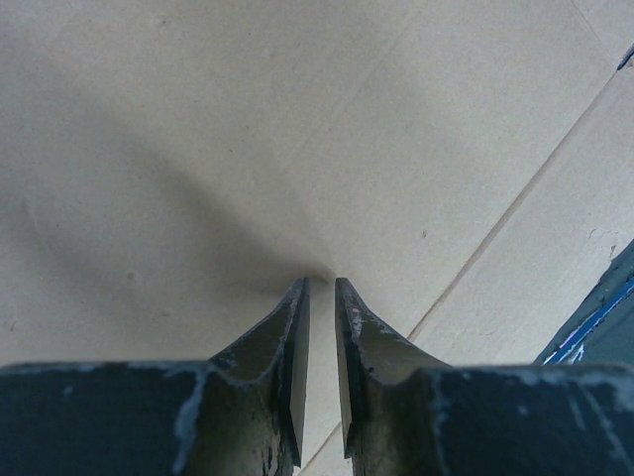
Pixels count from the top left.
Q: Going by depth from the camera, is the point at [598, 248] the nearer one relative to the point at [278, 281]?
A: No
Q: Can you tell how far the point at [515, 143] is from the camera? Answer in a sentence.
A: The camera sees the point at [515, 143] at a depth of 15.9 cm.
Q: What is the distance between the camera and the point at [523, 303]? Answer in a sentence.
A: The photo places the point at [523, 303] at a depth of 18.1 cm.
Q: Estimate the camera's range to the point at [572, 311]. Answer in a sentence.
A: In camera coordinates, the point at [572, 311] has a depth of 18.9 cm.
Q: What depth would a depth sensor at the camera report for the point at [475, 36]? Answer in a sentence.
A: Looking through the camera, the point at [475, 36] is about 14.3 cm away.
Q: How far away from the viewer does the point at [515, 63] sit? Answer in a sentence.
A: The camera is separated from the point at [515, 63] by 15.0 cm.
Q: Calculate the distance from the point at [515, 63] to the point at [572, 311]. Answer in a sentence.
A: The estimated distance from the point at [572, 311] to the point at [515, 63] is 12.1 cm.
